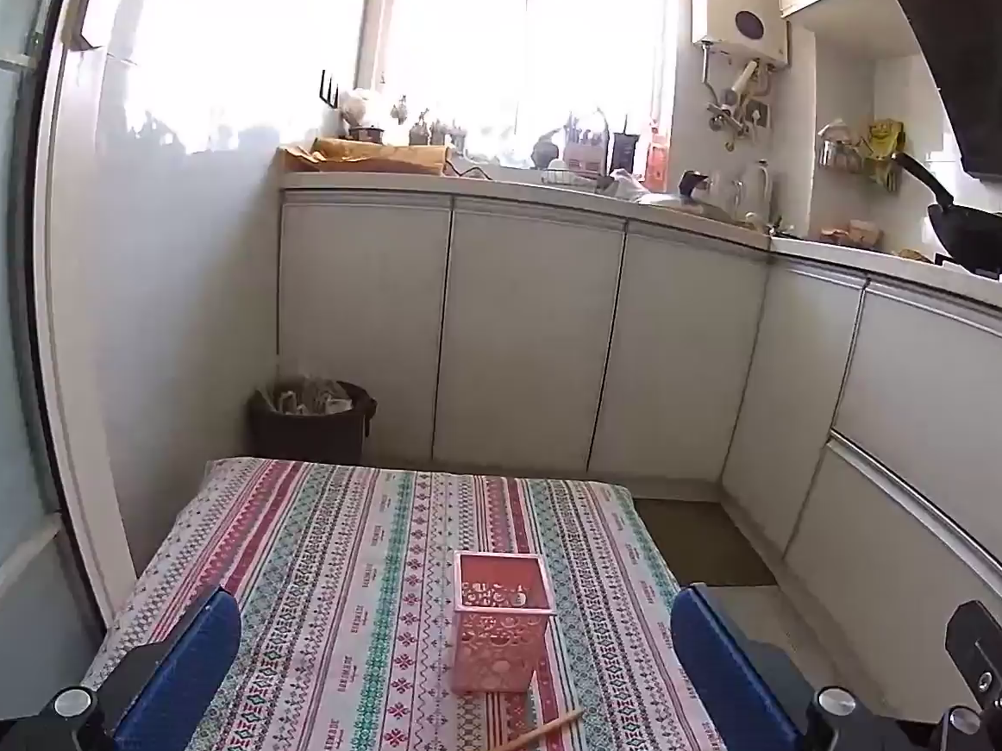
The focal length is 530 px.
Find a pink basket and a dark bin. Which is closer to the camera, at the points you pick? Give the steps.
Pink basket: pixel (490, 653), depth ≈ 39.0 cm
Dark bin: pixel (327, 438), depth ≈ 102.2 cm
Comparison: 39.0 < 102.2
Closer to the camera: pink basket
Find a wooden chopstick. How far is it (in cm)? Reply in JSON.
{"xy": [552, 726], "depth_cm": 37.2}
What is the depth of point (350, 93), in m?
1.38
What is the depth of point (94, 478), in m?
0.39
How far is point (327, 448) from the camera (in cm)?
103.5
